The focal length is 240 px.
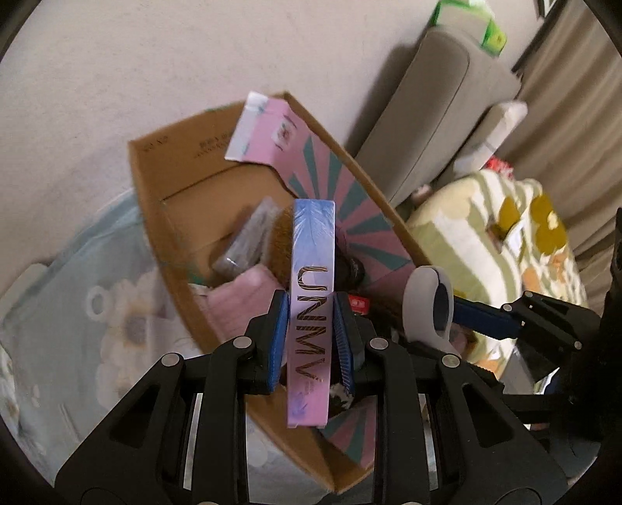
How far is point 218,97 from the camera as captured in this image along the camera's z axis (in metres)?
0.217

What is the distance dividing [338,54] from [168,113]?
24.9 centimetres

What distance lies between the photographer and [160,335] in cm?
19.9

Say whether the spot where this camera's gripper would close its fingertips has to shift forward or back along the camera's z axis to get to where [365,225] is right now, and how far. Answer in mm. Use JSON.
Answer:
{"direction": "forward", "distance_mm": 91}

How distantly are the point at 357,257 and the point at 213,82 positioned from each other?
0.249 metres

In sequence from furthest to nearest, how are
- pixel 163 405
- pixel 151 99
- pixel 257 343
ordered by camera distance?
1. pixel 151 99
2. pixel 257 343
3. pixel 163 405

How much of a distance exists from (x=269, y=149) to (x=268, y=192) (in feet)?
0.188

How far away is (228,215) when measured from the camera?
274 millimetres

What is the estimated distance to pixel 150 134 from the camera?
6.80 inches

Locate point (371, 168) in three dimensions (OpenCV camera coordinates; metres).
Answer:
(0.136, -0.195, 0.522)

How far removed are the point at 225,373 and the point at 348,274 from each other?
7.15 inches

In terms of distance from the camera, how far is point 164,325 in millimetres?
204

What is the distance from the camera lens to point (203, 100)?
0.207 m

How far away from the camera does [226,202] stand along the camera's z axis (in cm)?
28.0

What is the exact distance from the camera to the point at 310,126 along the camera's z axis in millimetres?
227

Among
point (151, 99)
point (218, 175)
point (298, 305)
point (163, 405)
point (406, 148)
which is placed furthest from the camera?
point (406, 148)

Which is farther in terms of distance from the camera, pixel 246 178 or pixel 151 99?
pixel 246 178

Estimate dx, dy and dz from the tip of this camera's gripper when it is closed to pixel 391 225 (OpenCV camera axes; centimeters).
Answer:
(6.9, -5.7, 6.9)

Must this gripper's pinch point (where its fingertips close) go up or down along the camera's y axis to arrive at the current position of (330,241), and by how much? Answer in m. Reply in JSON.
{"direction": "up", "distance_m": 0.040}

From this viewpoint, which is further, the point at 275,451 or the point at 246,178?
the point at 246,178

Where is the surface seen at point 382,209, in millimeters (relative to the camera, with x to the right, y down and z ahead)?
(61, -36, 201)

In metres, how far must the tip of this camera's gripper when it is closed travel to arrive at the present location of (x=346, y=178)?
0.141

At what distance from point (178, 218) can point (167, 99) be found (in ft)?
0.465

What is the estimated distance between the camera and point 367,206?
0.694 feet

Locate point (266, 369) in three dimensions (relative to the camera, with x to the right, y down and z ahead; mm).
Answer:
(-15, 39, 71)

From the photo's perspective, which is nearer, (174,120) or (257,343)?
(257,343)

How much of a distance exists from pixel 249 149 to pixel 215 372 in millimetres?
282
